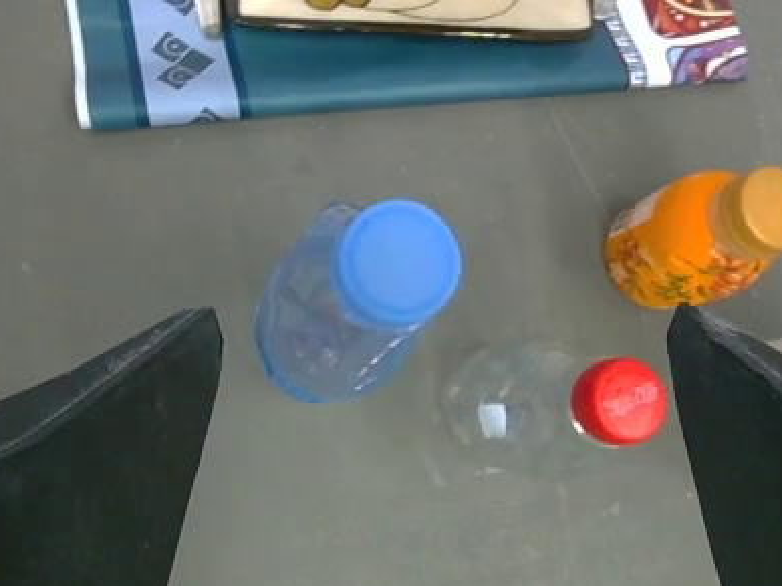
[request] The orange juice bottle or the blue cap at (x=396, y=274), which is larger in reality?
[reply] The orange juice bottle.
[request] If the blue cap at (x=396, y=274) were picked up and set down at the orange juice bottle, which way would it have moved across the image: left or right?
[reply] Right.
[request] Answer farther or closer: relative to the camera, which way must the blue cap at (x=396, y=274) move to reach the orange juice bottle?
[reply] Farther.
